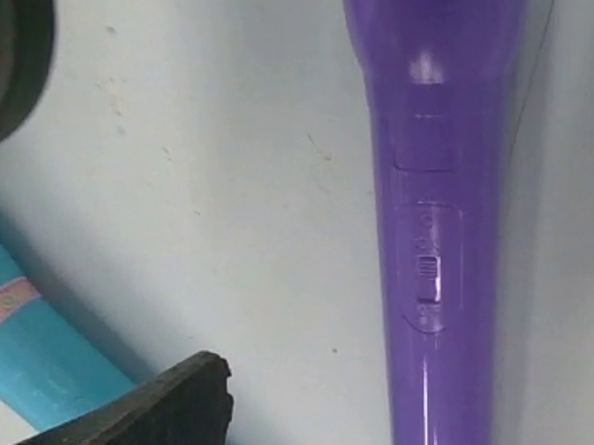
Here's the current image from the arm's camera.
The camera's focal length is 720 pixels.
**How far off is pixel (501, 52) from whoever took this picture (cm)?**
16.7 centimetres

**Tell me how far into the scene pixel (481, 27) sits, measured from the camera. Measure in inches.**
6.3 inches

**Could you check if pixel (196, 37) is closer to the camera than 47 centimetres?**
yep

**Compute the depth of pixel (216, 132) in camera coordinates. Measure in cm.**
24.0 centimetres

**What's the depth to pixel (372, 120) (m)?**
0.187 metres

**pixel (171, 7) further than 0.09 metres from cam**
yep

